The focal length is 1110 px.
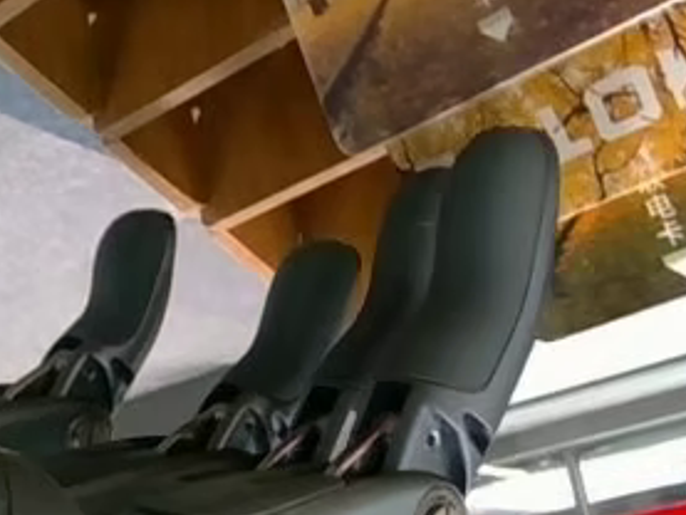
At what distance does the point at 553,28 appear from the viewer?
0.137m

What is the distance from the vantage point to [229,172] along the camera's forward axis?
195mm

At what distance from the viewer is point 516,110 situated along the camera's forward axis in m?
0.163

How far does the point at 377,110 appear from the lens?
151 millimetres

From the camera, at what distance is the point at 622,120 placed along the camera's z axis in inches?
6.18

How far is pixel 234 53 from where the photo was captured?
0.553ft
